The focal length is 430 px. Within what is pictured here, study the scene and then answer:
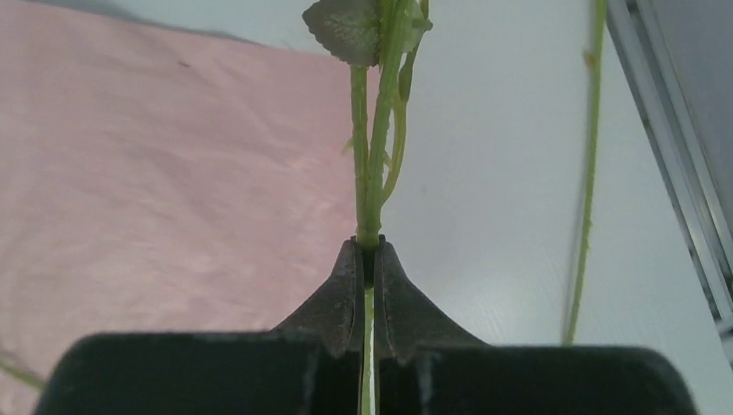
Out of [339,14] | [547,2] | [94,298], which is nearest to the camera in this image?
[339,14]

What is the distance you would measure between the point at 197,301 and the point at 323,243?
0.111 m

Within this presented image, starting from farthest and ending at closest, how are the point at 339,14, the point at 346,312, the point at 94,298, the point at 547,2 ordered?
the point at 94,298 → the point at 547,2 → the point at 339,14 → the point at 346,312

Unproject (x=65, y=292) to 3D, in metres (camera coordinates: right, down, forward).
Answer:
(-0.239, 0.068, 0.344)

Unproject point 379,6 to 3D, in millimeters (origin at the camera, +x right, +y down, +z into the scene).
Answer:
(3, -53, 111)

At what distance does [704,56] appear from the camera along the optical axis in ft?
0.950

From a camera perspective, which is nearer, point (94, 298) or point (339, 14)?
point (339, 14)

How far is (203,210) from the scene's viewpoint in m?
0.330

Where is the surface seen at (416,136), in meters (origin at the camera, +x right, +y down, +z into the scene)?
(0.037, -0.053, 0.320)

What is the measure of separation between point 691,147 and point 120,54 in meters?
0.432

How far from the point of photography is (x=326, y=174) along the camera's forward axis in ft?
1.067

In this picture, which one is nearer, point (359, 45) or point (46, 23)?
point (359, 45)

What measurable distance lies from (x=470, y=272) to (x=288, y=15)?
236 millimetres

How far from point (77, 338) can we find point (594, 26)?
0.467 meters

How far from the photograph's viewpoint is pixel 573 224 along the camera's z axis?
1.091ft

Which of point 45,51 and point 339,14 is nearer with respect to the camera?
point 339,14

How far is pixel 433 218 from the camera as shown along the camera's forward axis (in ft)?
1.090

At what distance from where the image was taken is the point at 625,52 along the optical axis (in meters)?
0.307

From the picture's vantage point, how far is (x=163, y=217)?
0.331 m

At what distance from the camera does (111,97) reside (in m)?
0.315

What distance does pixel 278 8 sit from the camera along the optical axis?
0.992 feet

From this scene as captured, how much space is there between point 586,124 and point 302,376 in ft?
1.121

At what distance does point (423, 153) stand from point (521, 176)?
3.05 inches
